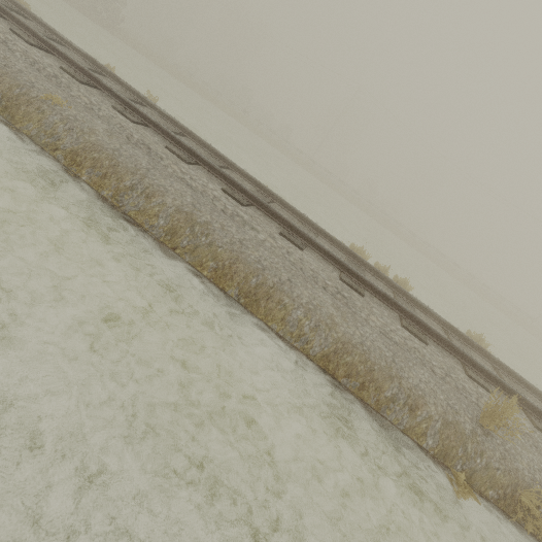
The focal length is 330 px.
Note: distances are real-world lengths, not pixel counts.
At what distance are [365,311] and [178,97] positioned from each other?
24611 mm

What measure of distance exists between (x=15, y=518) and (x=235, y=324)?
292 cm

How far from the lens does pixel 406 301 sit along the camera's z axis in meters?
7.70

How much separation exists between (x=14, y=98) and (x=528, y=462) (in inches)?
384

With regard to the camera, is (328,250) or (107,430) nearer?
(107,430)

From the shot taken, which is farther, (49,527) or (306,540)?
(306,540)

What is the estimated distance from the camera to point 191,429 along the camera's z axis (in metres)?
3.44

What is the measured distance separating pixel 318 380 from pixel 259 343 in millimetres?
989

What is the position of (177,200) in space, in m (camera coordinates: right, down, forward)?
(-1.49, -1.13, 5.26)

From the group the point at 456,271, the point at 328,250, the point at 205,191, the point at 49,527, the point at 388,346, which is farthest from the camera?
the point at 456,271

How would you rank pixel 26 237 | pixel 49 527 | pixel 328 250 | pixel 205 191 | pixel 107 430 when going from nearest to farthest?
pixel 49 527 < pixel 107 430 < pixel 26 237 < pixel 205 191 < pixel 328 250

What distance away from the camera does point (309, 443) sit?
4246mm

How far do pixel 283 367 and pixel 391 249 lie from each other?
74.0ft

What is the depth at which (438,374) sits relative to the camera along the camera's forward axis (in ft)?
18.1

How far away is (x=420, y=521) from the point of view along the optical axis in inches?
165

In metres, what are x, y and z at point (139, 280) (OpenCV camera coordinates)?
(-1.86, 0.13, 4.68)

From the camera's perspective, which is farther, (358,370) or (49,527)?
(358,370)

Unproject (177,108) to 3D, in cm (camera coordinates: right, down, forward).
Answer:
(-578, -1007, 2032)

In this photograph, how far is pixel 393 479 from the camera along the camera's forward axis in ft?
14.3

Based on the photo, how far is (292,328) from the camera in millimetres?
4817

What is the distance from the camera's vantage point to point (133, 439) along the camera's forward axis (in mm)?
3016
